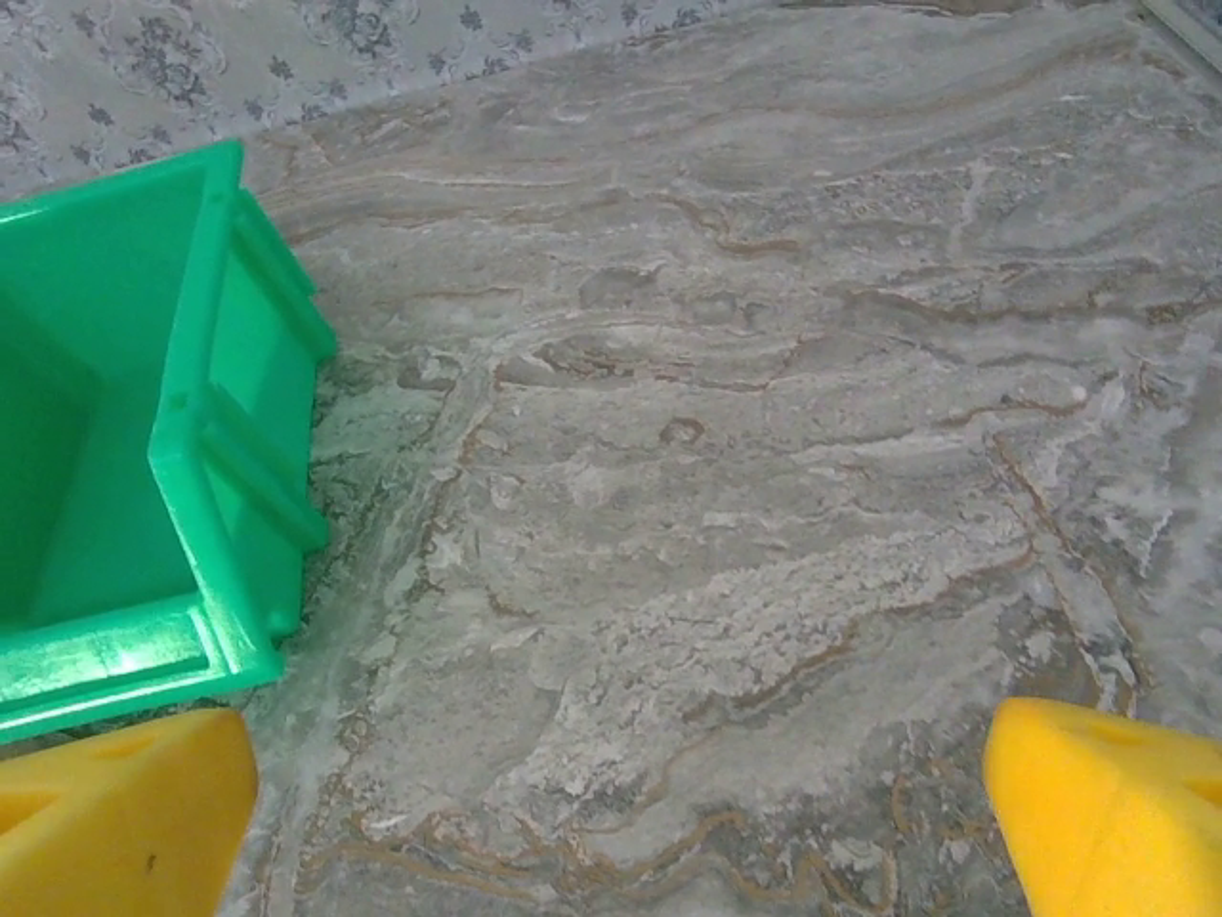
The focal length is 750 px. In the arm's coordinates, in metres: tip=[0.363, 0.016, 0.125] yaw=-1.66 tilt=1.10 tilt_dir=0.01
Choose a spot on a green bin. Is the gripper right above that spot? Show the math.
Green bin: at (115, 478)
Where the gripper would land: (710, 870)
Gap right in the picture: about -0.214 m
Gap up in the picture: about 0.140 m
Picture right, in the arm's axes = (cos(yaw), sin(yaw)) = (cos(-1.66), sin(-1.66)) = (-0.089, -0.996)
Picture up, in the arm's axes = (-sin(yaw), cos(yaw)) = (0.996, -0.089)
Move = gap right * picture right + gap up * picture up = -0.214 * (-0.089, -0.996) + 0.140 * (0.996, -0.089) = (0.158, 0.201) m
Goal = tip + move = (0.363, 0.016) + (0.158, 0.201) = (0.521, 0.217) m
Distance to move = sqrt(0.158^2 + 0.201^2) = 0.256 m
Lined up (within 0.02 m)? 0.256 >= 0.02, so no
